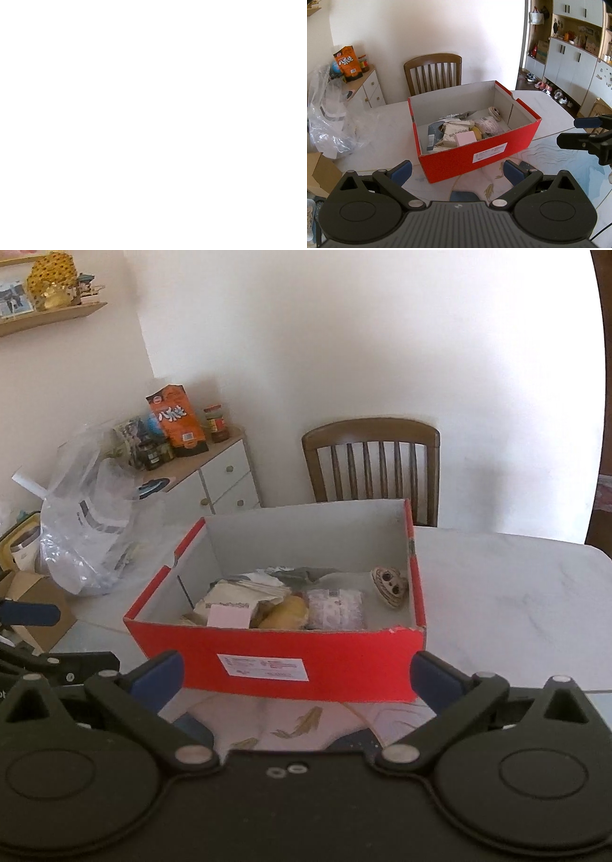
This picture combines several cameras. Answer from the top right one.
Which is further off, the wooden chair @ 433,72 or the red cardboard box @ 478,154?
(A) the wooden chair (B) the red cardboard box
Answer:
(A) the wooden chair
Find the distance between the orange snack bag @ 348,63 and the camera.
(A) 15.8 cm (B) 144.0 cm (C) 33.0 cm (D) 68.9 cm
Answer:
(D) 68.9 cm
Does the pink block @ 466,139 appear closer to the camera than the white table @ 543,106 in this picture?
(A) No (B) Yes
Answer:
(B) Yes
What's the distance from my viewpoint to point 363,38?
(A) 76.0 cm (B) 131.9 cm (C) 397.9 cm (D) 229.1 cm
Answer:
(A) 76.0 cm
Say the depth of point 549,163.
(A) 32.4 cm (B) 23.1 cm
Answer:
(A) 32.4 cm
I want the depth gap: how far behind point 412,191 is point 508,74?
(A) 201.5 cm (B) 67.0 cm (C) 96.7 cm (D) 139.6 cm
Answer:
(C) 96.7 cm
